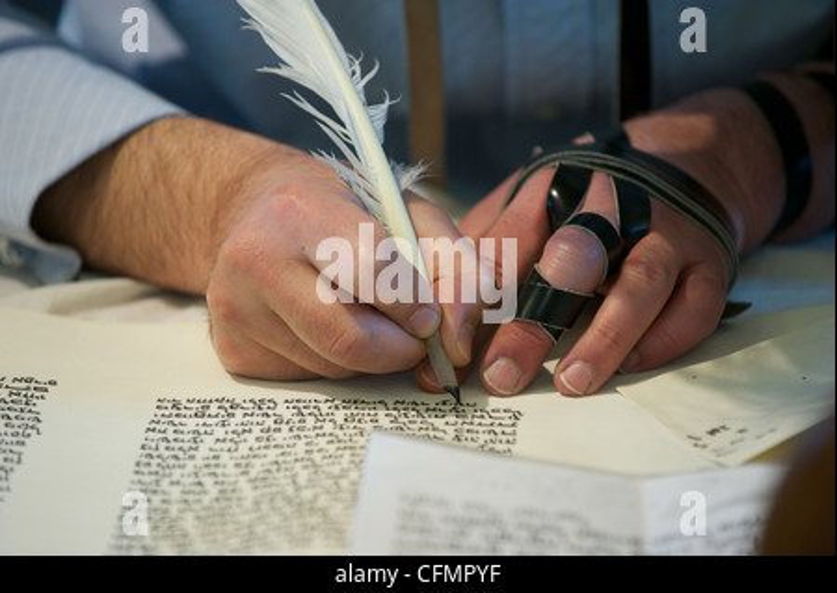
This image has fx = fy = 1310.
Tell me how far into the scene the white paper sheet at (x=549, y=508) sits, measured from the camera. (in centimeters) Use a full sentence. The camera sees the white paper sheet at (x=549, y=508) at a depth of 45.2 centimeters.
